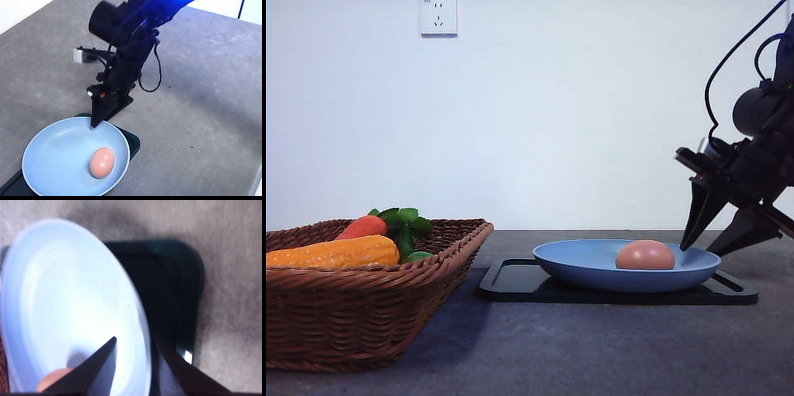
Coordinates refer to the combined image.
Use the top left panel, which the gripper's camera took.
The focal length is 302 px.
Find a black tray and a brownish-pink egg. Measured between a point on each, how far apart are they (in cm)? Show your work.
Black tray: pixel (14, 187), depth ≈ 56.4 cm
Brownish-pink egg: pixel (100, 162), depth ≈ 55.4 cm
Gap across the image ≈ 16.8 cm
Depth gap = 56.4 − 55.4 = 1.0 cm
Total distance = √(gap across the image² + depth gap²) = √(16.8² + 1.0²) = 16.8 cm
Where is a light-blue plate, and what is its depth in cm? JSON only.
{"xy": [58, 172], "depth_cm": 58.0}
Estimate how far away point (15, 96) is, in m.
0.732
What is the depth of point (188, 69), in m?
0.784
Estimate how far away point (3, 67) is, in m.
0.808
